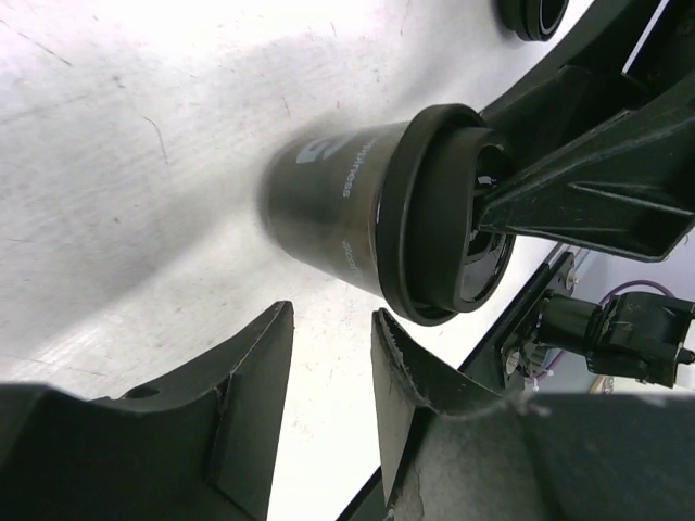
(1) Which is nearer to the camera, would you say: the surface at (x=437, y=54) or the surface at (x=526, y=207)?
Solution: the surface at (x=526, y=207)
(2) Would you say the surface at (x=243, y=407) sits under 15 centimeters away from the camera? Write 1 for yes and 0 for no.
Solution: 1
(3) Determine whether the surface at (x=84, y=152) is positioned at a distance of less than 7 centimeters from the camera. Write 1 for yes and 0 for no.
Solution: 0
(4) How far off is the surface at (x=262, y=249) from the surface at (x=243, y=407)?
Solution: 14.7 centimeters
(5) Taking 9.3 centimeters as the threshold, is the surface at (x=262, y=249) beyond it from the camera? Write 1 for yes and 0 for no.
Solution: 1
